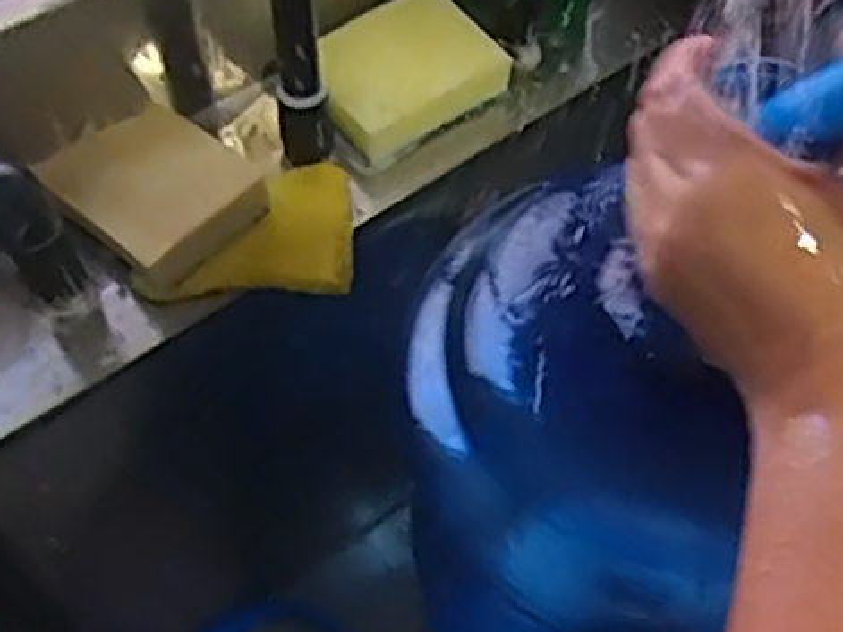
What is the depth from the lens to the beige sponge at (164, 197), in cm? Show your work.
Edge pixels: (95, 130), (216, 251)
Actual span across the line of sight ≈ 8.7 cm
Span in the image = √((216 - 95)² + (251 - 130)²) = 171 px
Focal length ≈ 1090 px
Distance from the camera = focal length · actual span / span in the image = 1090 · 8.7 / 171 = 55.5 cm
